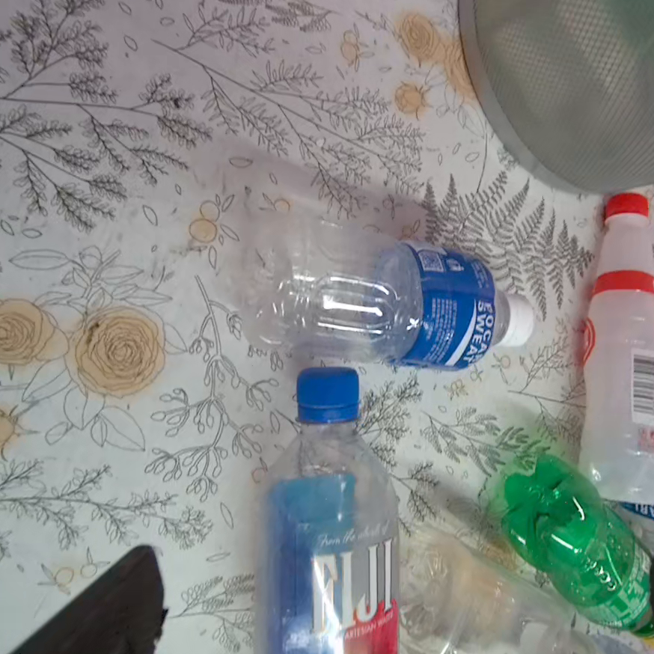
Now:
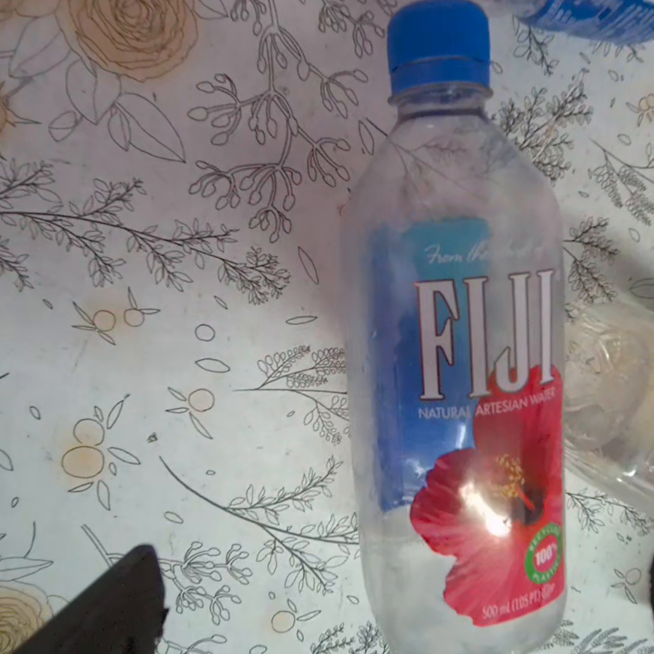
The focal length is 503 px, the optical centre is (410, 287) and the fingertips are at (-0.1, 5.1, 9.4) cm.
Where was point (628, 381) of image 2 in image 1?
[442, 585]
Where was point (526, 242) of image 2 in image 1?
[377, 525]
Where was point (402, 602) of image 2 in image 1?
out of view
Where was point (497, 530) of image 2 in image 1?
out of view
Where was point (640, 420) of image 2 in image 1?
[448, 613]
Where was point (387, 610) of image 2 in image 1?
out of view
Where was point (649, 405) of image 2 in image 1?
[453, 607]
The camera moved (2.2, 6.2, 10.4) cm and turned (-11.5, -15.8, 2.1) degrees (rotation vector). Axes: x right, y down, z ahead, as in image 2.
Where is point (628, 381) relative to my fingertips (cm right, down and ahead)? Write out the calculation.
Same point in image 1: (442, 585)
Lens distortion: small, but non-square pixels can throw off triangulation
Depth by eye ≈ 16.8 cm
Right of the camera ≈ 7.3 cm
Down from the camera ≈ 2.9 cm
Offset = (right, down, depth) - fingertips = (7.3, 2.9, 16.8) - (-0.1, 5.1, 9.4) = (7.4, -2.2, 7.4) cm
Between the fingers? no
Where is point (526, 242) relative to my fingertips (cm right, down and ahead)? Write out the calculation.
Same point in image 1: (377, 525)
Lens distortion: small, but non-square pixels can throw off triangulation
Depth by eye ≈ 13.0 cm
Right of the camera = (x - centre x) * depth / focal length = (526 - 410) * 13.0 / 503 = 3.0 cm
Down from the camera = (y - centre y) * depth / focal length = (242 - 287) * 13.0 / 503 = -1.2 cm
Offset = (right, down, depth) - fingertips = (3.0, -1.2, 13.0) - (-0.1, 5.1, 9.4) = (3.1, -6.3, 3.6) cm
Between the fingers? no
